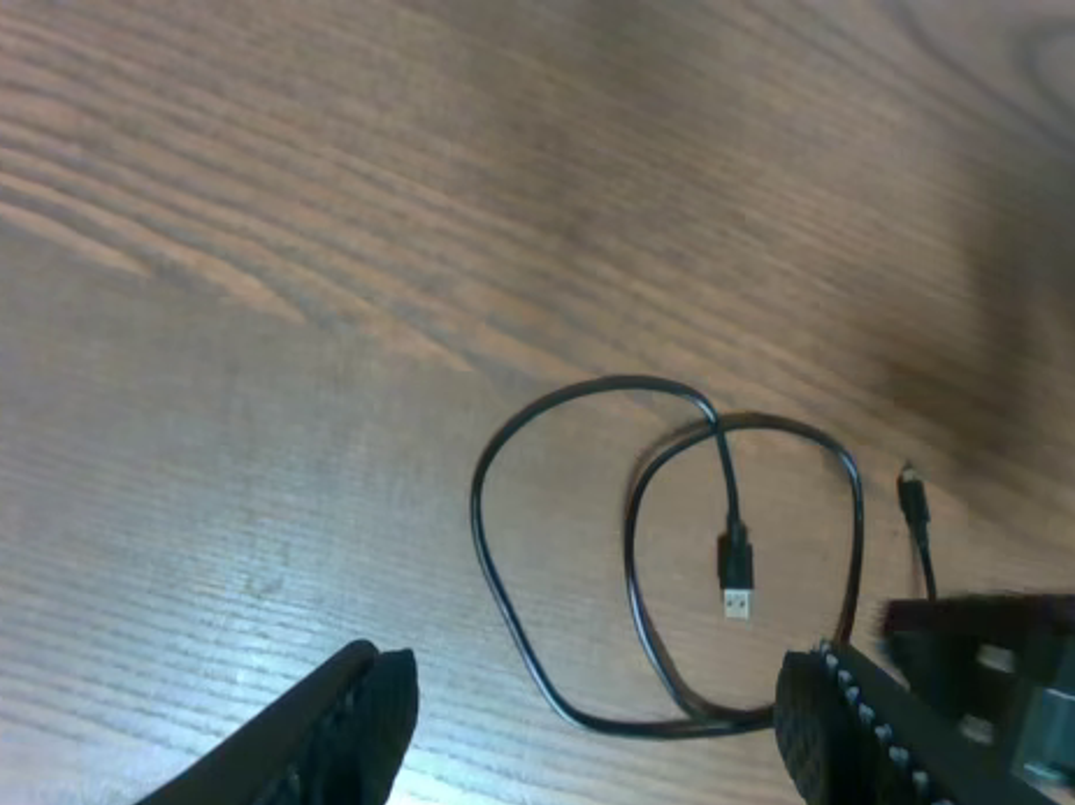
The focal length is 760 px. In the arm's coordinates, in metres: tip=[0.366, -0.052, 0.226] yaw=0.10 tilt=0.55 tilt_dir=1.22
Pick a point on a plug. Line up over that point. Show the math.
Plug: pixel (732, 548)
Where the gripper would land: (459, 514)
Error right in the picture ≈ 0.123 m
Error up in the picture ≈ -0.017 m
Picture right, in the arm's axes = (cos(yaw), sin(yaw)) = (cos(0.10), sin(0.10)) = (0.995, 0.100)
Picture up, in the arm's axes = (-sin(yaw), cos(yaw)) = (-0.100, 0.995)
Move = error right · picture right + error up · picture up = 0.123 · (0.995, 0.100) + (-0.017) · (-0.100, 0.995) = (0.124, -0.005) m
Goal = tip + move = (0.366, -0.052) + (0.124, -0.005) = (0.490, -0.057) m
Length of the move = √(0.124² + (-0.005)²) = 0.124 m
Lined up to begin with (within 0.02 m)? 0.124 ≥ 0.02, so no
